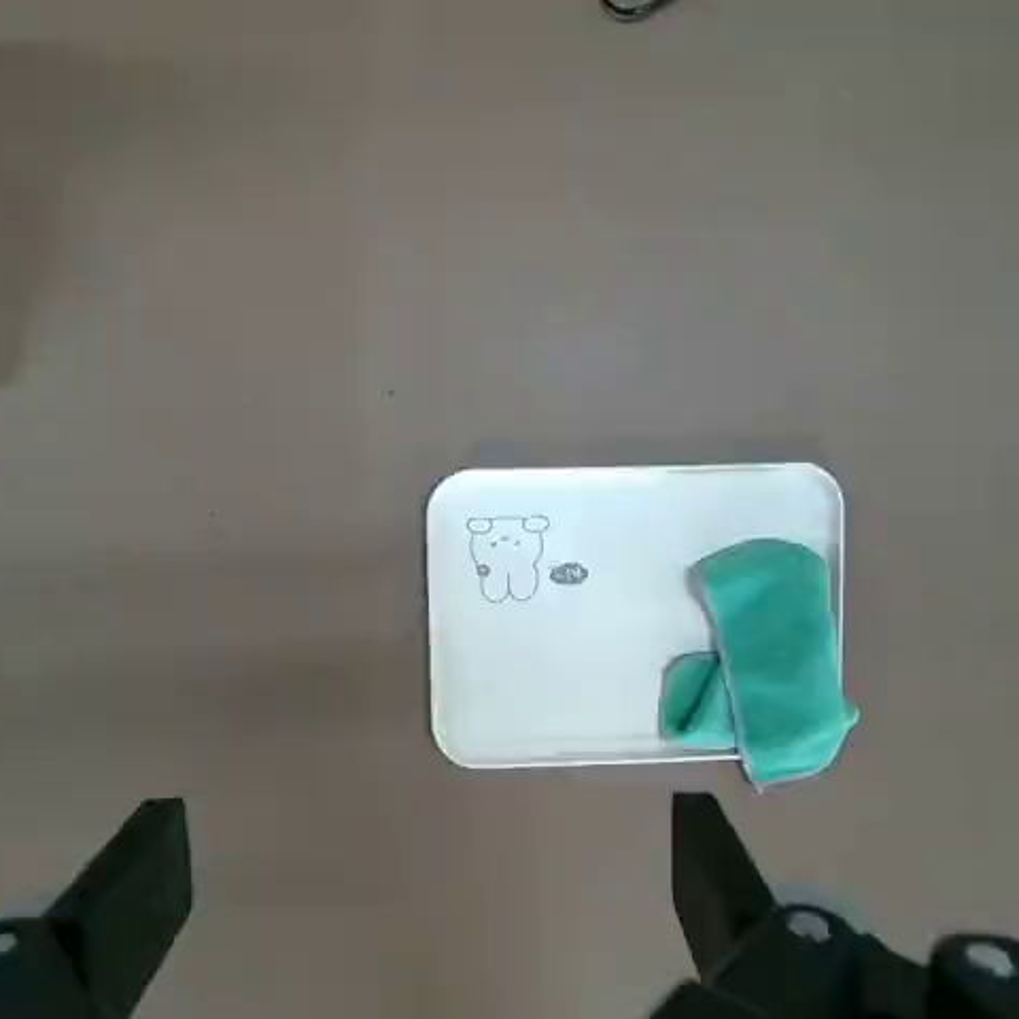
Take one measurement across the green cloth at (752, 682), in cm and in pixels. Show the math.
True size ~ 17.4 cm
Edge pixels: (727, 549), (772, 784)
Size in pixels = sqrt((772 - 727)**2 + (784 - 549)**2) = 239 px
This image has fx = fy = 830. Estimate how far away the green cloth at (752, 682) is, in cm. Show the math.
Depth = focal length * true size / size in pixels = 830 * 17.4 / 239 = 60.4 cm
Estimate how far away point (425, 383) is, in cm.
59.5
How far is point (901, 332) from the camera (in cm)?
60.6
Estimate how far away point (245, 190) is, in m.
0.581
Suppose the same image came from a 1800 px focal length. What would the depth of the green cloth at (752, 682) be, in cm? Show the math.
Depth = focal length * true size / size in pixels = 1800 * 17.4 / 239 = 131.0 cm
